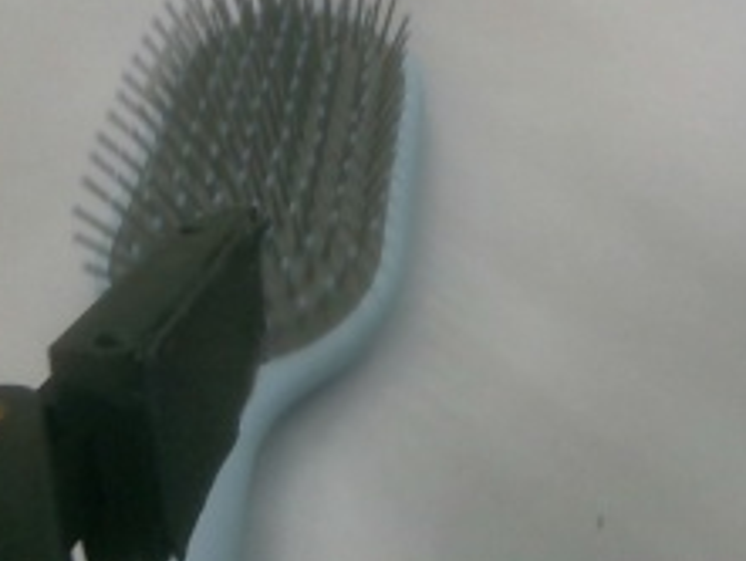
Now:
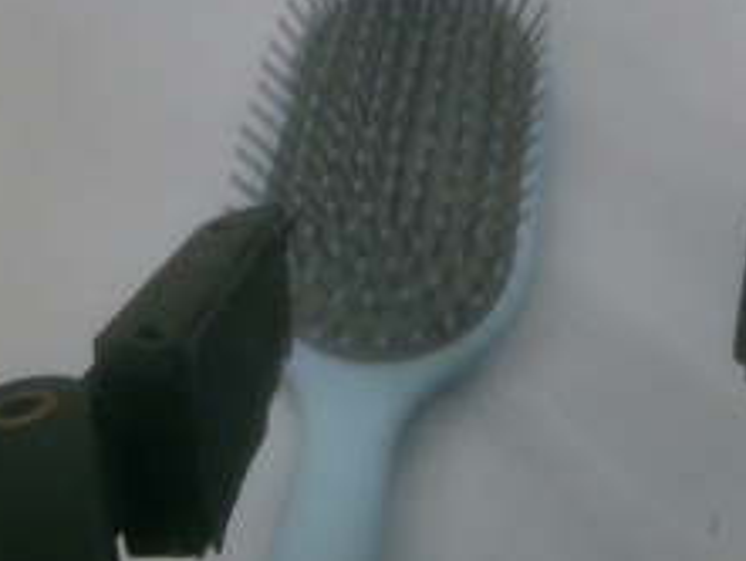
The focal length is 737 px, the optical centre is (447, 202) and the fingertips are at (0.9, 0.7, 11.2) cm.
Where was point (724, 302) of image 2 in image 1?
[617, 297]
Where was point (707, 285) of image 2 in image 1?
[589, 280]
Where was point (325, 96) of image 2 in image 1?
[204, 122]
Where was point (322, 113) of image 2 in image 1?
[200, 137]
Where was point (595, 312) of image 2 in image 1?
[471, 309]
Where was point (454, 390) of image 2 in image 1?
[321, 393]
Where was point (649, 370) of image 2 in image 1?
[533, 365]
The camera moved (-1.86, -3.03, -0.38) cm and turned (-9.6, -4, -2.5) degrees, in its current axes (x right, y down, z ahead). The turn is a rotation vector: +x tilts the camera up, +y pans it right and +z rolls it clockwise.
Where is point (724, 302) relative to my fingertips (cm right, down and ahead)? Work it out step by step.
Same point in image 1: (617, 297)
Lens distortion: small
Without the rotation = (617, 297) rotated by (9.6, 4, 2.5) degrees = (669, 182)
Parallax in y = 182 - 302 = -120 px
Pixels from centre = 182 - 202 = -20 px
Depth = (focal length × move down - pixels from centre × move ahead) / parallax = (737 × (-3.03) - (-20) × (-0.38)) / (-120) = (-2233.11 - 7.6) / (-120) = -2240.71 / (-120) = 18.7 cm
Right of the camera = (x - centre x) × depth / focal length = (724 - 447) × 18.7 / 737 = 7.0 cm
Down from the camera = (y - centre y) × depth / focal length = (302 - 202) × 18.7 / 737 = 2.5 cm
Offset = (right, down, depth) - fingertips = (7.0, 2.5, 18.7) - (0.9, 0.7, 11.2) = (6.1, 1.8, 7.5) cm
Is that point where the fingertips would close? no
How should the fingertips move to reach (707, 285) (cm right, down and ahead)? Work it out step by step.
Same point in image 1: (589, 280)
Lens distortion: small
Without the rotation = (589, 280) rotated by (9.6, 4, 2.5) degrees = (642, 164)
Parallax in y = 164 - 285 = -121 px
Pixels from centre = 164 - 202 = -38 px
Depth = (focal length × move down - pixels from centre × move ahead) / parallax = (737 × (-3.03) - (-38) × (-0.38)) / (-121) = (-2233.11 - 14.44) / (-121) = -2247.55 / (-121) = 18.6 cm
Right of the camera = (x - centre x) × depth / focal length = (707 - 447) × 18.6 / 737 = 6.6 cm
Down from the camera = (y - centre y) × depth / focal length = (285 - 202) × 18.6 / 737 = 2.1 cm
Offset = (right, down, depth) - fingertips = (6.6, 2.1, 18.6) - (0.9, 0.7, 11.2) = (5.7, 1.4, 7.4) cm
Is that point where the fingertips would close? no
